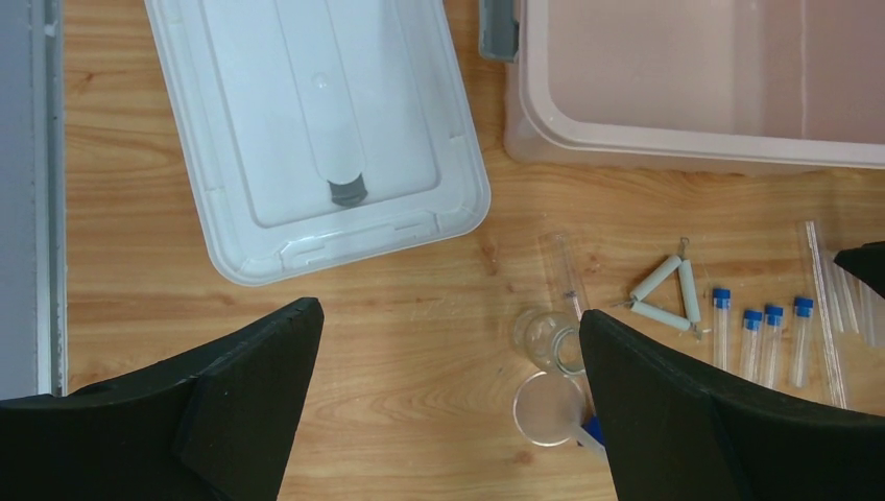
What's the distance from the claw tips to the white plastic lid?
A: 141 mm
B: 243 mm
B: 243 mm
